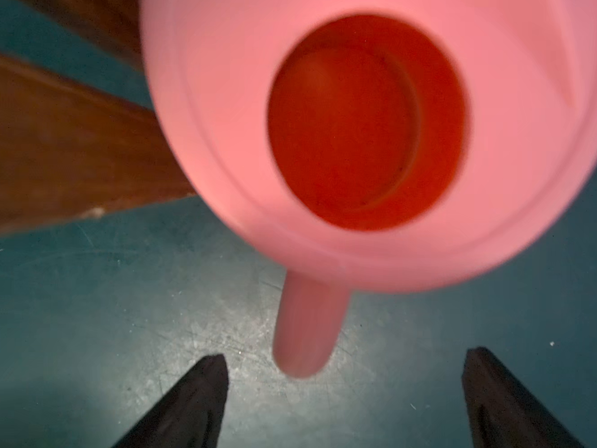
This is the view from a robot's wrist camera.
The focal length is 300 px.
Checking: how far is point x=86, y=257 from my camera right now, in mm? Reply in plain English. Roughly 183 mm.
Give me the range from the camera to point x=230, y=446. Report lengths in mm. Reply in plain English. 195 mm from the camera.
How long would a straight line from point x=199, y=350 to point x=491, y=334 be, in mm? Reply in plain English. I get 182 mm.
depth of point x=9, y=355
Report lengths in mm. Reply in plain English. Roughly 189 mm from the viewpoint.
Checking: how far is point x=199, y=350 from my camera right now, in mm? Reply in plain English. About 188 mm from the camera.
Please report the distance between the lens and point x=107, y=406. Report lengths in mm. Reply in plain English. The camera is 192 mm from point x=107, y=406.
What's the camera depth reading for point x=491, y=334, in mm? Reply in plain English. 187 mm.
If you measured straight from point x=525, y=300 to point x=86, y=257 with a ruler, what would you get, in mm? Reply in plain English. Estimated: 266 mm.
